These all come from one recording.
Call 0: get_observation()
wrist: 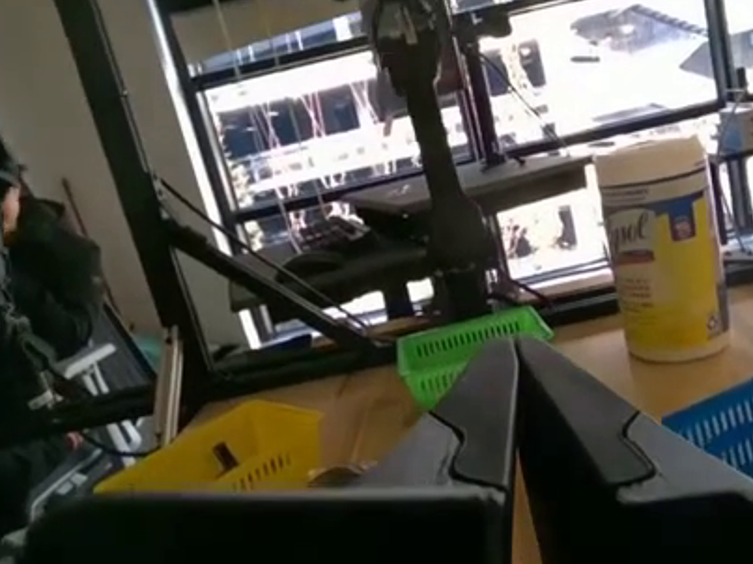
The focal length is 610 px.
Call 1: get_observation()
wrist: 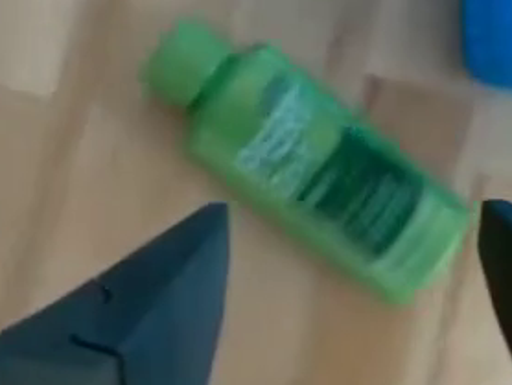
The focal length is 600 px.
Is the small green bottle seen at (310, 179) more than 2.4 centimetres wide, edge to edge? yes
